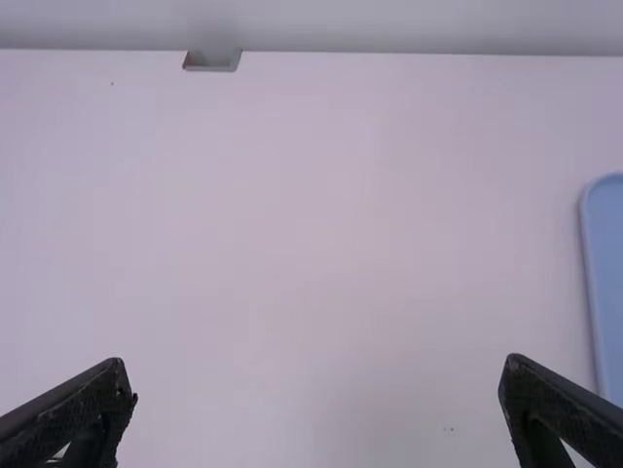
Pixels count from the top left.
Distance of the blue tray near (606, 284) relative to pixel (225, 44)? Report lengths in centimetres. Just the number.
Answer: 44.4
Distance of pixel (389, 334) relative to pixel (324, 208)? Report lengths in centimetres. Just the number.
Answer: 11.9
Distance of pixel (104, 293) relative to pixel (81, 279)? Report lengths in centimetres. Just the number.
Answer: 2.9
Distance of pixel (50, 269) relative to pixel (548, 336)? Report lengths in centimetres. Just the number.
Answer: 41.4
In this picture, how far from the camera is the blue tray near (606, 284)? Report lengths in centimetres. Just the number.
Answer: 27.8
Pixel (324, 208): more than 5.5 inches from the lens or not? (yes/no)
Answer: yes
